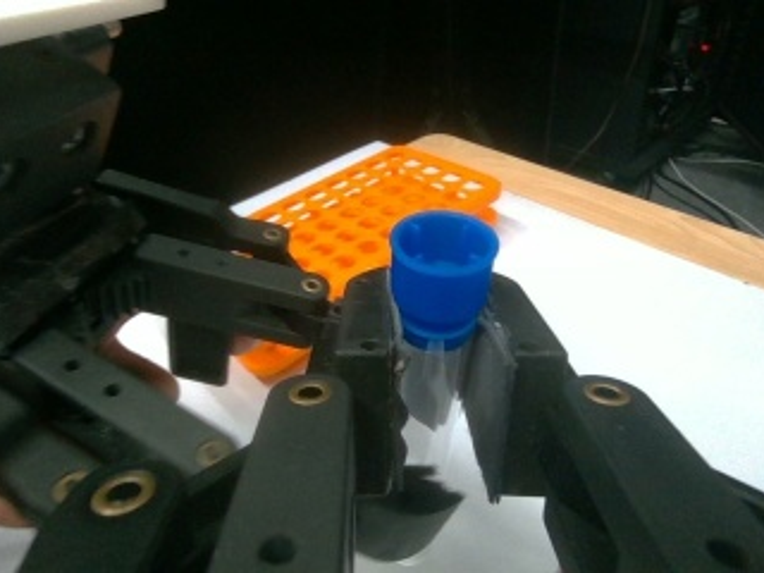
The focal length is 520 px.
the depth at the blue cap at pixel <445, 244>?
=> 85 millimeters
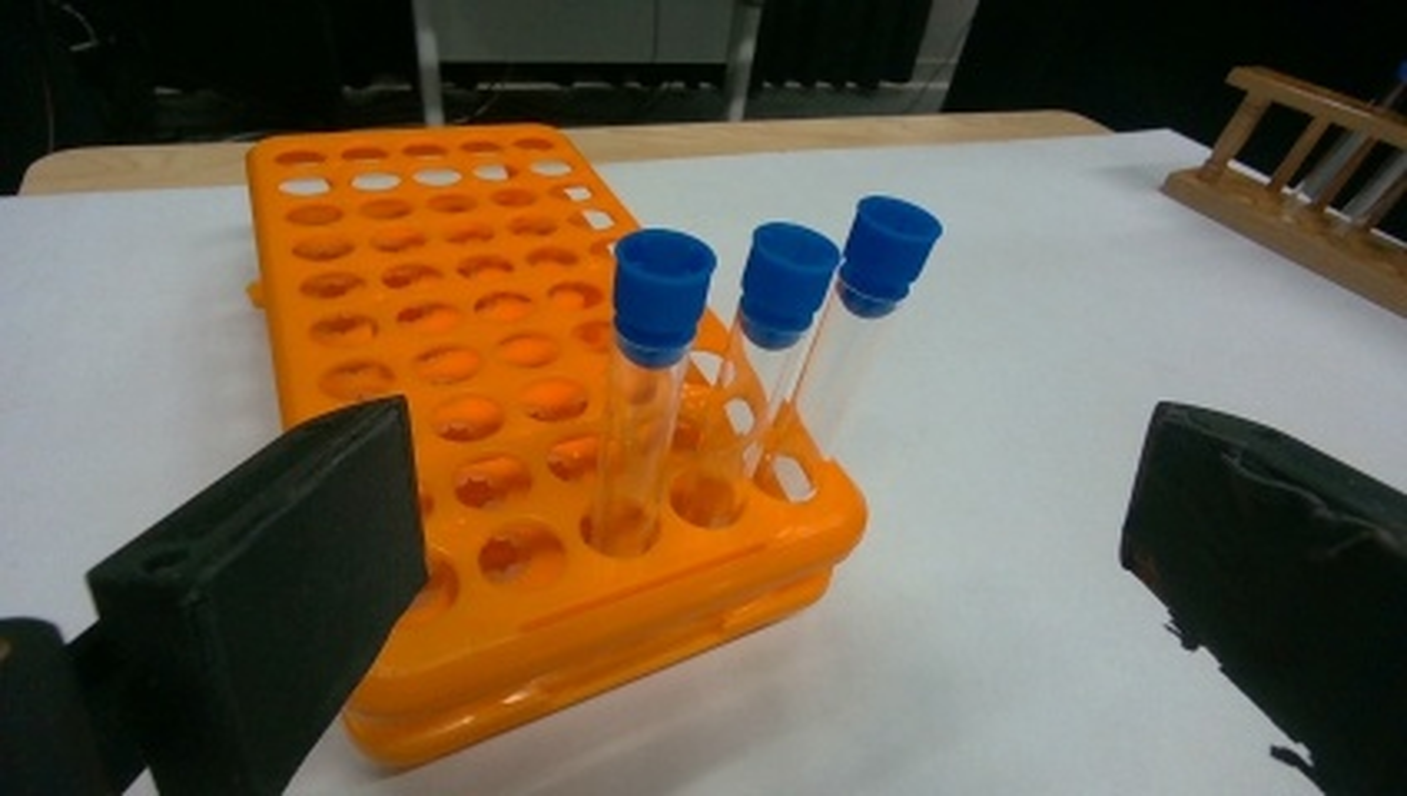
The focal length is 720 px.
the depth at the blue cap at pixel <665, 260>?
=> 118 millimeters
